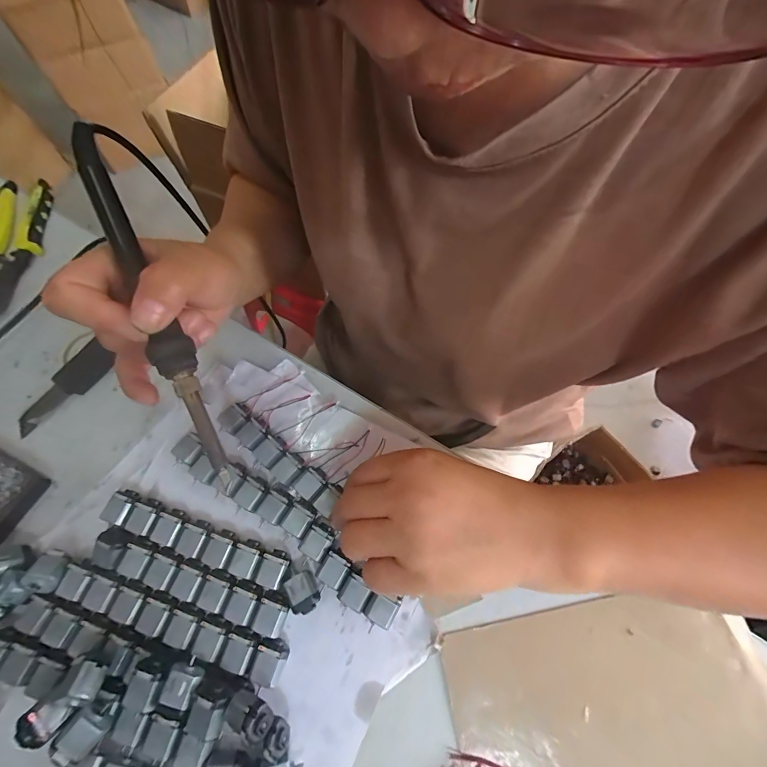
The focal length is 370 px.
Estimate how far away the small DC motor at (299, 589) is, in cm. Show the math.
Edge pixels: (294, 572), (310, 611)
Actual size across the view ≈ 2.8 cm
Size in the image = √((310 − 294)² + (611 − 572)²) = 42 px
Depth = focal length × actual size ÷ size in the image = 370 × 2.8 ÷ 42 = 24.7 cm
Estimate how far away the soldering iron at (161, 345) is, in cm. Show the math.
Edge pixels: (93, 124), (226, 486)
Actual size across the view ≈ 20.3 cm
Size in the image = √((226 − 93)² + (486 − 124)²) = 386 px
Depth = focal length × actual size ÷ size in the image = 370 × 20.3 ÷ 386 = 19.5 cm
